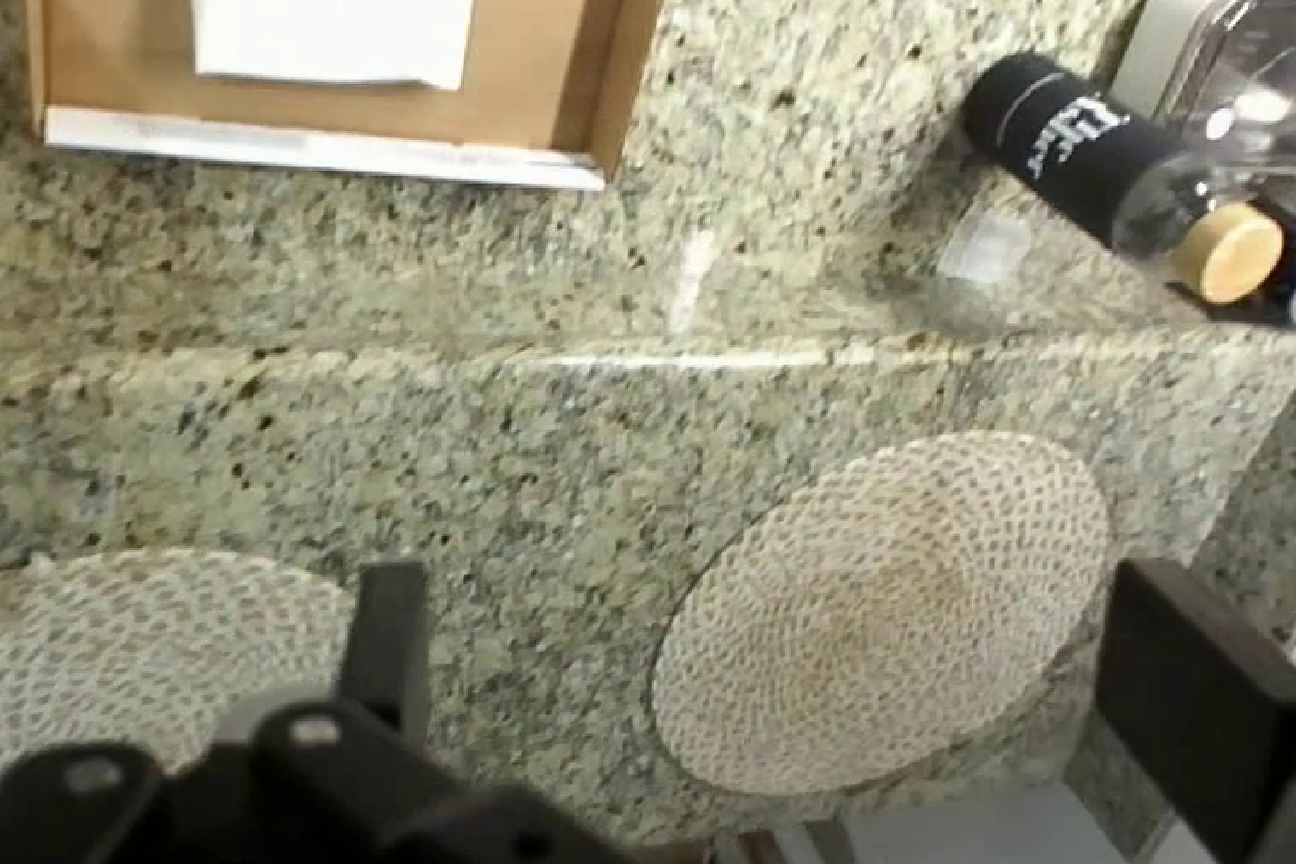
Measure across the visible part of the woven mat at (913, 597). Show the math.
Actual span: about 37.6 cm
Endpoints: (655, 727), (1105, 501)
Span in pixels = sqrt((1105 - 655)^2 + (727 - 501)^2) = 504 px
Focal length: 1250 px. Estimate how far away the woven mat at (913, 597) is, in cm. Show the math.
Distance = focal length * actual span / span in pixels = 1250 * 37.6 / 504 = 93.3 cm
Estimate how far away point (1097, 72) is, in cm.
83.7
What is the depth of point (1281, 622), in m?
0.954
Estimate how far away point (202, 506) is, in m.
0.701
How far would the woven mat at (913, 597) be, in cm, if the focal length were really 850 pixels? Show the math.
Distance = focal length * actual span / span in pixels = 850 * 37.6 / 504 = 63.4 cm
